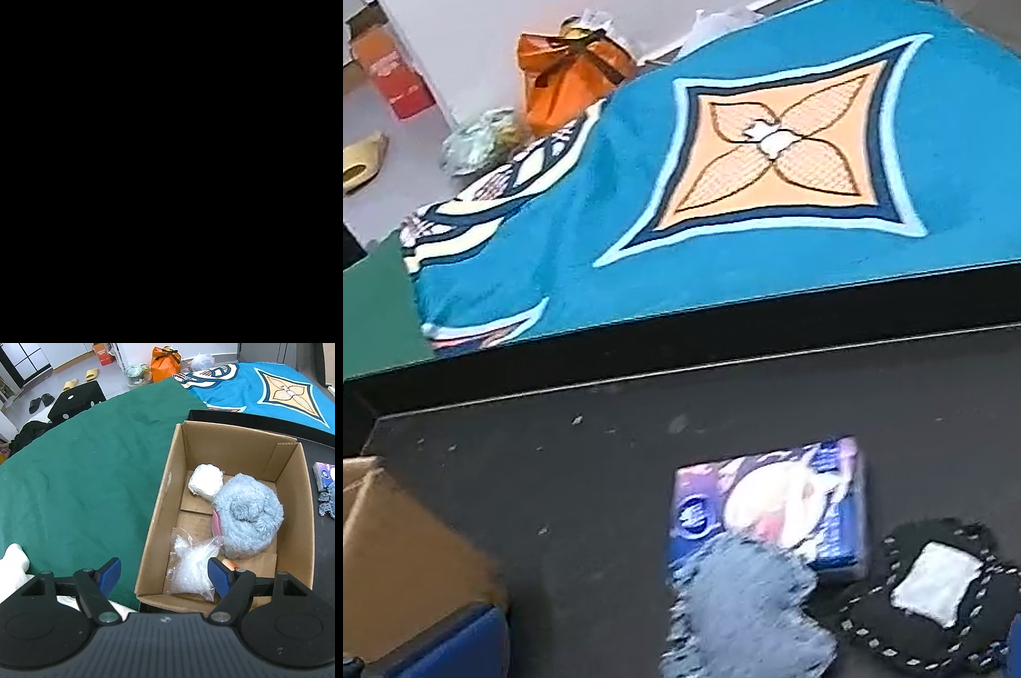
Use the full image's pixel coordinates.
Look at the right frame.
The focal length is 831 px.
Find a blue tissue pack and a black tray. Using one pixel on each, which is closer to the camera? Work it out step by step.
Blue tissue pack: pixel (781, 511), depth ≈ 29.0 cm
Black tray: pixel (958, 367), depth ≈ 32.7 cm
Depths: 29.0 < 32.7
Closer: blue tissue pack
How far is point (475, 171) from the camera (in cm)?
130.6
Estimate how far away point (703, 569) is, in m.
0.281
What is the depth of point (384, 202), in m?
1.642
